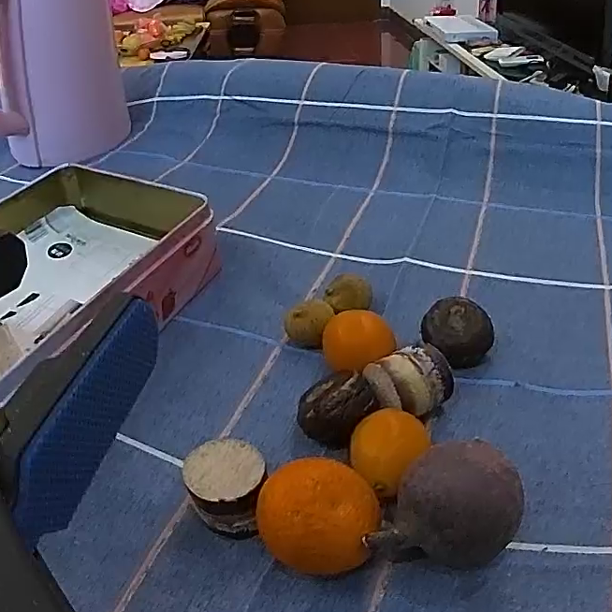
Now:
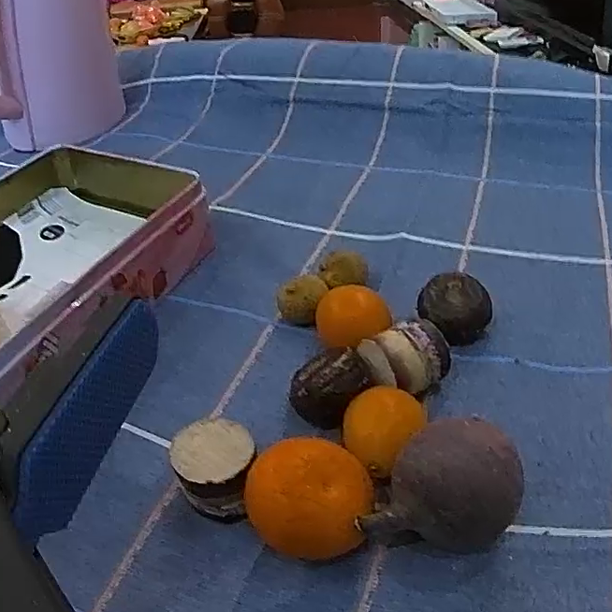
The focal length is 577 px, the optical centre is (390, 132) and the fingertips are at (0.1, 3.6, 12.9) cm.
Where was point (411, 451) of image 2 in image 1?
[416, 472]
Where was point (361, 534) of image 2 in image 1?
[368, 551]
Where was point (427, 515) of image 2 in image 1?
[430, 532]
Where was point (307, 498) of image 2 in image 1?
[316, 517]
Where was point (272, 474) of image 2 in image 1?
[283, 494]
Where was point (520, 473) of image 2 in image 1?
[520, 493]
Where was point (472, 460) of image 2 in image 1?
[474, 481]
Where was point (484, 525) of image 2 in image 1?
[484, 543]
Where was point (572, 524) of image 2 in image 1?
[569, 541]
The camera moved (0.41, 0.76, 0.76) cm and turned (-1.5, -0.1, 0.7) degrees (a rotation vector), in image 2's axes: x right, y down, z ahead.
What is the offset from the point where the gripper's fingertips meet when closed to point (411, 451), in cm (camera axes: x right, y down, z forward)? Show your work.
In image 1: (416, 472)
Lens distortion: too large to triangulate
Depth: about 17.2 cm
Right of the camera: about 0.7 cm
Down from the camera: about 10.7 cm
Offset = (right, down, depth) - fingertips = (0.7, 10.7, 17.2) - (0.1, 3.6, 12.9) = (0.6, 7.1, 4.3) cm
Between the fingers? no
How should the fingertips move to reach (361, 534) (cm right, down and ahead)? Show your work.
In image 1: (368, 551)
Lens distortion: too large to triangulate
Depth: about 16.3 cm
Right of the camera: about -1.0 cm
Down from the camera: about 13.9 cm
Offset = (right, down, depth) - fingertips = (-1.0, 13.9, 16.3) - (0.1, 3.6, 12.9) = (-1.1, 10.3, 3.4) cm
Between the fingers? no
